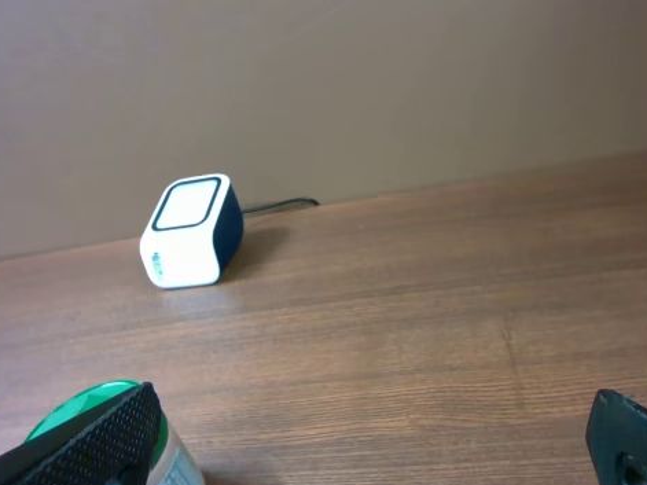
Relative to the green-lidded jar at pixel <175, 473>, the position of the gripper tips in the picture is higher.
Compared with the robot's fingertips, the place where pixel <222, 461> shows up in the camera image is lower.
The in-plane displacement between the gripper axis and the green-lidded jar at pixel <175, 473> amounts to 4.0 inches left and 5.1 inches down.
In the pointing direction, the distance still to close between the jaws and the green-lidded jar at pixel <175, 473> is 3.3 inches.
